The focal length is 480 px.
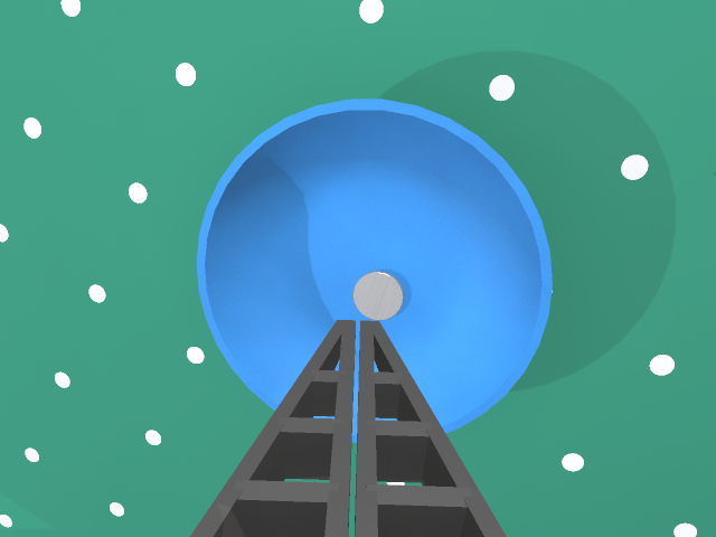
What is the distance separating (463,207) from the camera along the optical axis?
159 mm

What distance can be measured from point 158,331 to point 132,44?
113 mm

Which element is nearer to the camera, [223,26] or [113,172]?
[223,26]

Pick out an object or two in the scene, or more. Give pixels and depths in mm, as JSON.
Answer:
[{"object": "coin", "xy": [378, 295], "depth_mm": 174}, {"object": "bowl", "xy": [363, 219], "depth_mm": 170}]

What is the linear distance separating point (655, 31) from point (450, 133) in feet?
0.231

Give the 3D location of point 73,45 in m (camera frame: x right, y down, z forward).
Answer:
(-0.106, -0.083, 0.178)

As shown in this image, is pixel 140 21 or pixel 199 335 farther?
pixel 199 335

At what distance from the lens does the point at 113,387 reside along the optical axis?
0.215m

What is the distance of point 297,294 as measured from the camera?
18.2 cm

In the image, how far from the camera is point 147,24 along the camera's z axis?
0.560 ft

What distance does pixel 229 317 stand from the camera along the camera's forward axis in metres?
0.172

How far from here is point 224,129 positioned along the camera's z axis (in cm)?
17.5

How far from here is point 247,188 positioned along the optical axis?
0.525 feet

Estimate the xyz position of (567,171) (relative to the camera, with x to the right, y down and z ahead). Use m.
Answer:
(0.069, -0.032, 0.158)

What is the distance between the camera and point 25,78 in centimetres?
18.5

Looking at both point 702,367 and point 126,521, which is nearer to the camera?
point 702,367

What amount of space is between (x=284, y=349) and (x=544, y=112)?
0.403 ft

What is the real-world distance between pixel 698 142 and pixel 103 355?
241 millimetres
